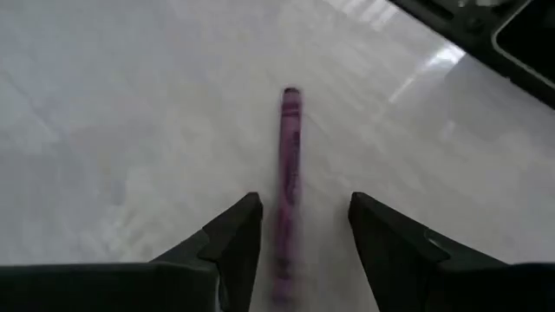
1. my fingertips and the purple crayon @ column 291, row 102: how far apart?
0.048m
